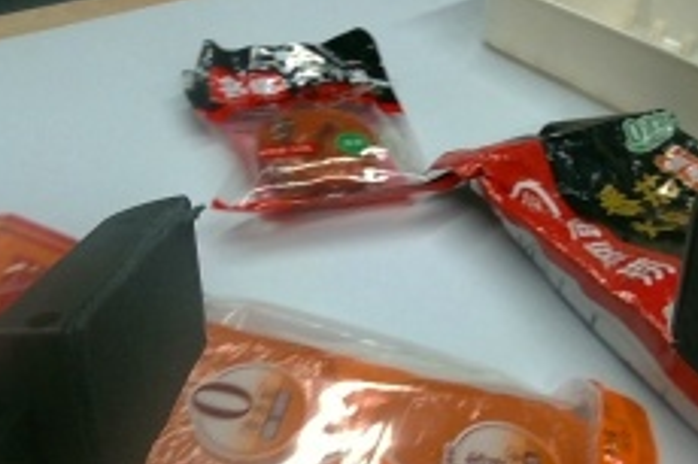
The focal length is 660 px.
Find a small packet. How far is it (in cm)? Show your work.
Pixel: (298, 101)
Endpoints: (216, 129), (401, 114)
Apparent size = √((401 − 216)² + (129 − 114)²) = 186 px
True size ≈ 10.2 cm
Depth = focal length × true size ÷ apparent size = 660 × 10.2 ÷ 186 = 36.2 cm
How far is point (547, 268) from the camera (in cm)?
28.5
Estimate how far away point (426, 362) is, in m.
0.247
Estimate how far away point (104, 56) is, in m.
0.391
